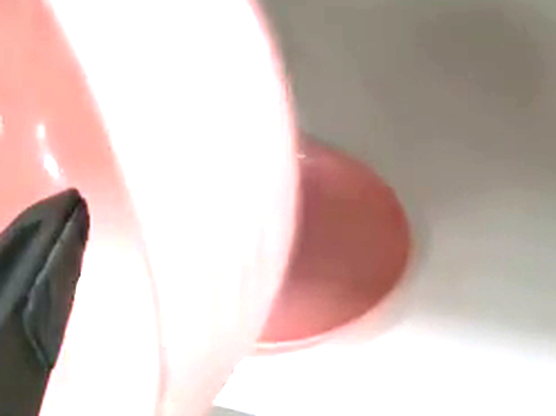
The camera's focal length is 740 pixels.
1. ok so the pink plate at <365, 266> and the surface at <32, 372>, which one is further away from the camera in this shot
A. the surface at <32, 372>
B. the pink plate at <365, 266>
B
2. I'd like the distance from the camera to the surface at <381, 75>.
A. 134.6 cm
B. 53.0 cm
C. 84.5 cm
B
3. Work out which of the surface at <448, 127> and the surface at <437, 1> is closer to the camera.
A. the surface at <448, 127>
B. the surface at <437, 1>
A
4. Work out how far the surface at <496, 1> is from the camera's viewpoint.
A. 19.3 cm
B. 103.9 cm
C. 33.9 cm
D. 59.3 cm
D
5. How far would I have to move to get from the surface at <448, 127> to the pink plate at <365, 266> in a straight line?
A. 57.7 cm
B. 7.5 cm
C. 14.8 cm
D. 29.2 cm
C
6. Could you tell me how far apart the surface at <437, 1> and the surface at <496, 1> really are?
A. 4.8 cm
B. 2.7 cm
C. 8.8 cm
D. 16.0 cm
A
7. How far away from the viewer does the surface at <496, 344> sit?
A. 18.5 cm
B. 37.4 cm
B
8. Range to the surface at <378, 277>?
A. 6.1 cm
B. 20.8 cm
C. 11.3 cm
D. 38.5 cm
D
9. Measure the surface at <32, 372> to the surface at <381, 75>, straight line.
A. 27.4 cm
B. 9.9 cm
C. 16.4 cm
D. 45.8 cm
D
